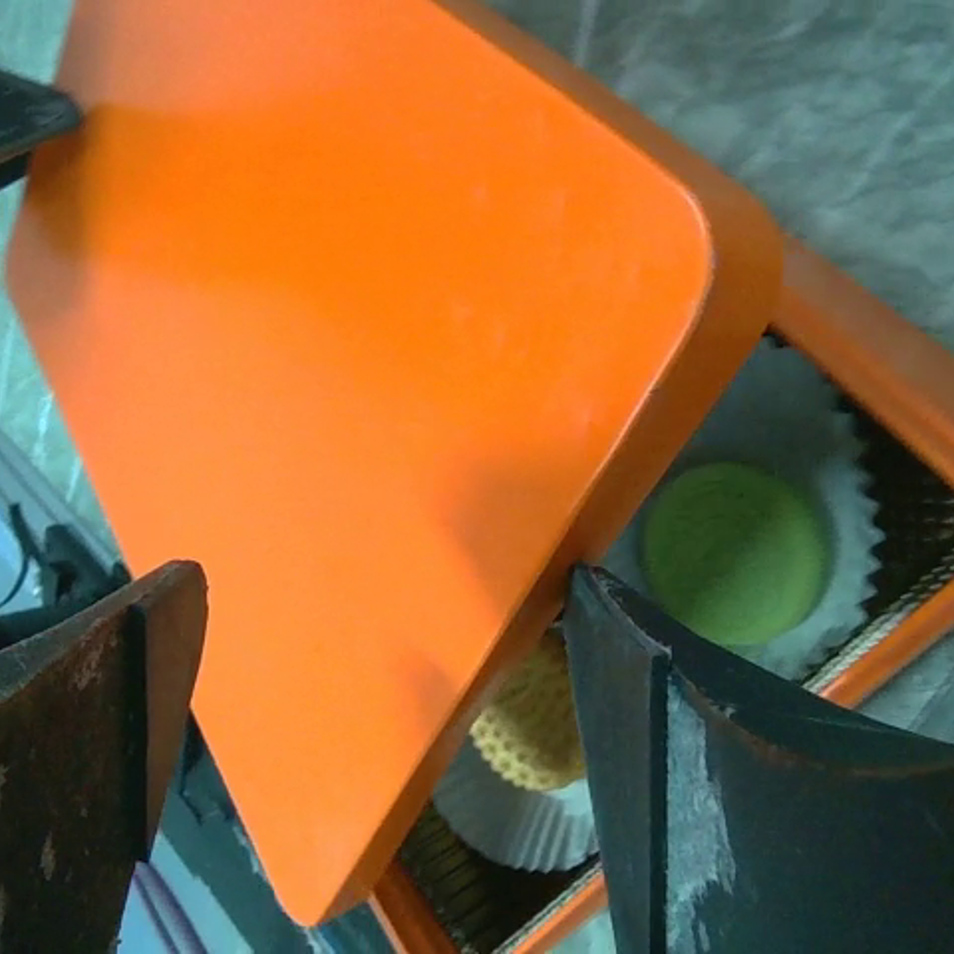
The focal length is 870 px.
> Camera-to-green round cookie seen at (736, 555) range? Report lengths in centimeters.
20.6 centimetres.
